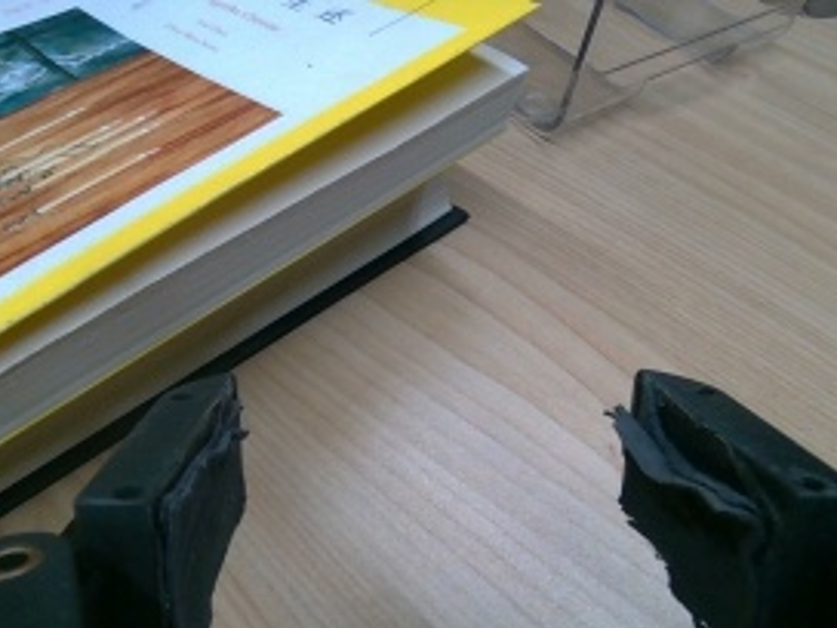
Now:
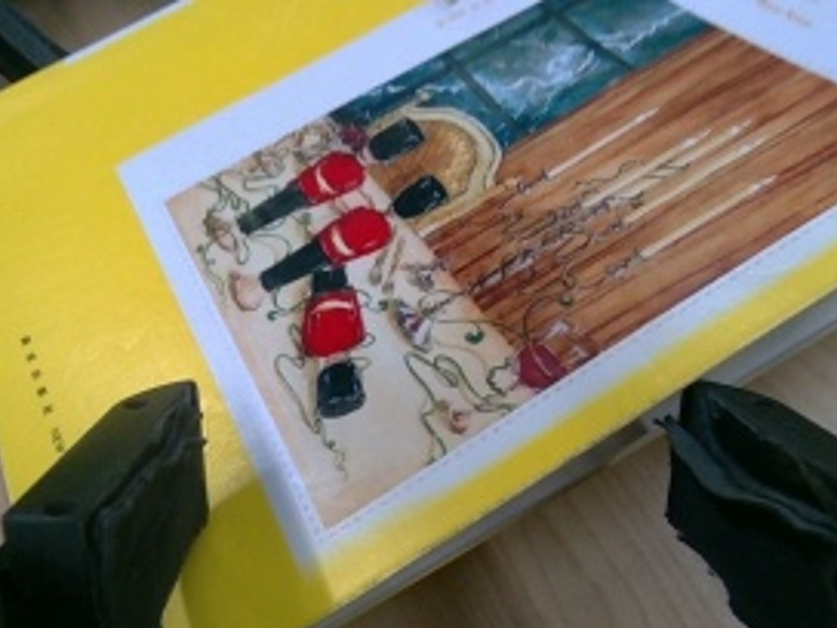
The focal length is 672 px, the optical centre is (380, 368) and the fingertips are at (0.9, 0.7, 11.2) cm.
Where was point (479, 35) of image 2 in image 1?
out of view
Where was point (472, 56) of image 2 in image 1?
out of view
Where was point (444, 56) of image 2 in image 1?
out of view
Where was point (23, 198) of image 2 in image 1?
out of view
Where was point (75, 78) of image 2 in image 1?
out of view
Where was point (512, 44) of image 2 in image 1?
out of view
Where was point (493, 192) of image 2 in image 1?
out of view
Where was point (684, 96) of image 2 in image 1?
[111, 97]
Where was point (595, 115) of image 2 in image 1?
[34, 113]
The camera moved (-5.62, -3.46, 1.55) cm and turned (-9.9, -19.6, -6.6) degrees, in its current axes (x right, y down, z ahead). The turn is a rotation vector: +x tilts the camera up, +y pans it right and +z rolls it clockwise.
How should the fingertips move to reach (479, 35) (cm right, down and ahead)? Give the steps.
In image 1: out of view, so can't triangulate
Depth by eye ≈ 14.1 cm
Right of the camera = (x - centre x) · depth / focal length = (479 - 380) · 14.1 / 672 = 2.1 cm
Down from the camera = (y - centre y) · depth / focal length = (35 - 368) · 14.1 / 672 = -7.0 cm
Offset = (right, down, depth) - fingertips = (2.1, -7.0, 14.1) - (0.9, 0.7, 11.2) = (1.2, -7.7, 2.9) cm
Would closing now pinch that exact spot? no
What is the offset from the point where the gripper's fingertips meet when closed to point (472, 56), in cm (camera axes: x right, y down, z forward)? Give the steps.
In image 1: out of view, so can't triangulate
Depth by eye ≈ 13.8 cm
Right of the camera = (x - centre x) · depth / focal length = (472 - 380) · 13.8 / 672 = 1.9 cm
Down from the camera = (y - centre y) · depth / focal length = (56 - 368) · 13.8 / 672 = -6.4 cm
Offset = (right, down, depth) - fingertips = (1.9, -6.4, 13.8) - (0.9, 0.7, 11.2) = (1.0, -7.1, 2.6) cm
Would closing now pinch that exact spot? no
